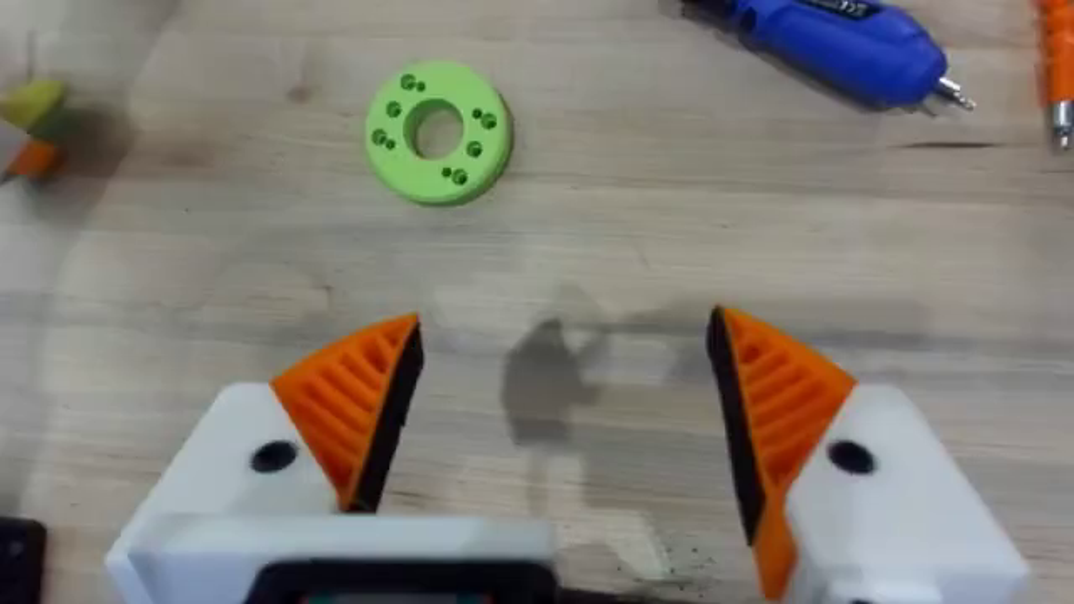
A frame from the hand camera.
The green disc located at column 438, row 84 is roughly 0.091 m across.
